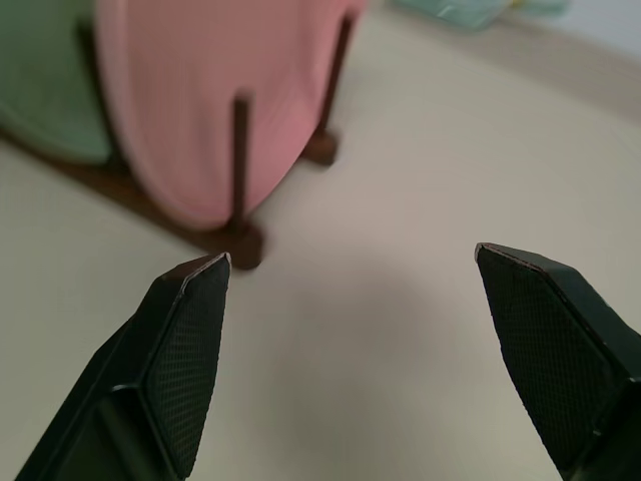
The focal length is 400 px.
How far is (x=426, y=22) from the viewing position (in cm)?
43.2

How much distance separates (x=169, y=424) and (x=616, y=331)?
0.073 metres

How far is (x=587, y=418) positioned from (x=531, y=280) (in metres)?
0.025

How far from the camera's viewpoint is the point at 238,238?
0.643 ft

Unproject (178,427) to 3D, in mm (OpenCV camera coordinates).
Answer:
(-23, 32, 67)

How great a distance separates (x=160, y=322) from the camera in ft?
0.215

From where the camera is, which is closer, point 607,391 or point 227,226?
point 607,391

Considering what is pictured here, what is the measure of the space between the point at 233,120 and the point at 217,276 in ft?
0.256

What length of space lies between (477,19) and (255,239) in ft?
1.363

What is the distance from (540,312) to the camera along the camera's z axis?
74mm

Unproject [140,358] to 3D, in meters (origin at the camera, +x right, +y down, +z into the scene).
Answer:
(-0.027, 0.018, 0.060)

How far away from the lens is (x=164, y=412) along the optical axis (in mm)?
63

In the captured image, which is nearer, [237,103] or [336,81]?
[237,103]

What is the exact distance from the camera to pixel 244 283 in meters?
0.203

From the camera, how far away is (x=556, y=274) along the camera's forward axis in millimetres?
73

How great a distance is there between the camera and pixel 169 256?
20.6 cm

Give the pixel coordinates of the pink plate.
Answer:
[200,100]
